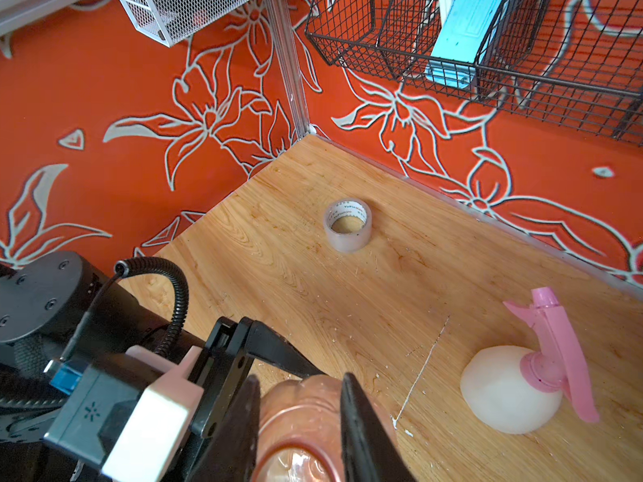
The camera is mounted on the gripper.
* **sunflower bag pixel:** Not found.
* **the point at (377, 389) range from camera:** 40.1 cm.
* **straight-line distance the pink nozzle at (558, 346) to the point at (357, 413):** 23.4 cm.
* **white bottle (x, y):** (509, 388)
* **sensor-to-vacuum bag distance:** No vacuum bag in this image.
